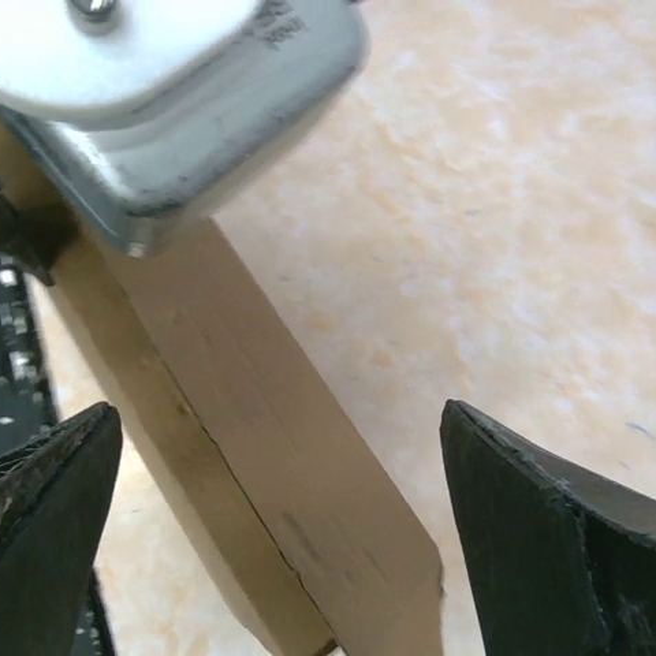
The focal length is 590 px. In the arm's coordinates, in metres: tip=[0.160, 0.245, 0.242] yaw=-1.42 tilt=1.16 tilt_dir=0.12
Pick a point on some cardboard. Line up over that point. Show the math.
Cardboard: pixel (286, 502)
Going straight down, the gripper lands at: (275, 427)
Error right in the image ≈ 0.003 m
Error up in the image ≈ -0.022 m
Image right, in the arm's axes = (cos(yaw), sin(yaw)) = (cos(-1.42), sin(-1.42)) = (0.150, -0.989)
Image up, in the arm's axes = (-sin(yaw), cos(yaw)) = (0.989, 0.150)
Move = error right * image right + error up * image up = 0.003 * (0.150, -0.989) + (-0.022) * (0.989, 0.150) = (-0.021, -0.006) m
New position = tip + move = (0.160, 0.245) + (-0.021, -0.006) = (0.139, 0.239) m
Length of the move = sqrt((-0.021)^2 + (-0.006)^2) = 0.022 m
Already lined up (within 0.02 m)? 0.022 >= 0.02, so no
